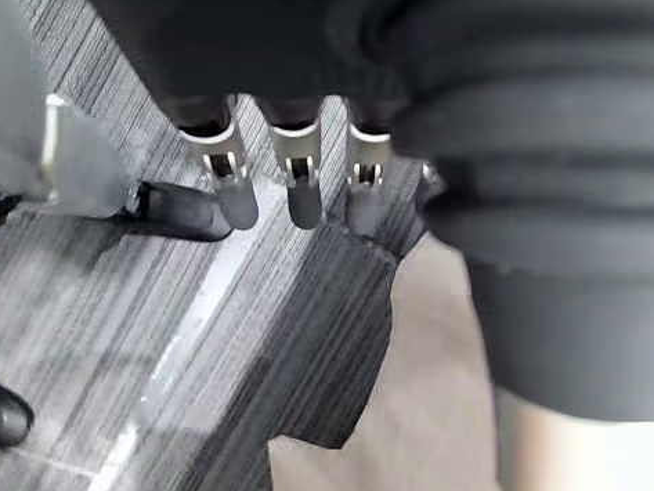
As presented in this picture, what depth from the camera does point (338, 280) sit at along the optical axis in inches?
23.96

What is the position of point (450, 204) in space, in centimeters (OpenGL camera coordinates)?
(1.8, 0.6, -6.2)

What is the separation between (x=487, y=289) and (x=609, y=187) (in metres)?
0.021

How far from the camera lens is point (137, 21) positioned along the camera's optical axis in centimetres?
7.2

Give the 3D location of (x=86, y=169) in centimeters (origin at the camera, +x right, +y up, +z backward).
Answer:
(-19.2, 6.0, -34.4)

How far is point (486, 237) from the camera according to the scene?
0.186 feet

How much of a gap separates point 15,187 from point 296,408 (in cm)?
45.9

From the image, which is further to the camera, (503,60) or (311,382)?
(311,382)

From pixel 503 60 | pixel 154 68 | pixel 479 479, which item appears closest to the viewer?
pixel 503 60

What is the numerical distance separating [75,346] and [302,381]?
1.003ft

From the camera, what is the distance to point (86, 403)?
1.772ft

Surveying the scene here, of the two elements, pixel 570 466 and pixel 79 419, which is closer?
pixel 570 466

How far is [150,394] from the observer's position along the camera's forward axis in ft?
1.826

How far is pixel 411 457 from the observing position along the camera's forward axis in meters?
0.318

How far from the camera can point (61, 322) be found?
53.7 cm

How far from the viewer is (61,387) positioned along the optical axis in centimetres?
53.5

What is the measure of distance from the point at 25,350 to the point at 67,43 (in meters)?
0.388

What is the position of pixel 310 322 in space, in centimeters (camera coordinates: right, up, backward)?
(-2.4, -11.4, -60.2)

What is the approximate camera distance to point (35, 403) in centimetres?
52.7

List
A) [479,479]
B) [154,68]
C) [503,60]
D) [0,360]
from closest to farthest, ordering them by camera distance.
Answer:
[503,60] < [154,68] < [479,479] < [0,360]

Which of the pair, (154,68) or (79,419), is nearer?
(154,68)

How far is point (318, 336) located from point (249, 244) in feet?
0.548

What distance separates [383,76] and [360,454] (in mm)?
371
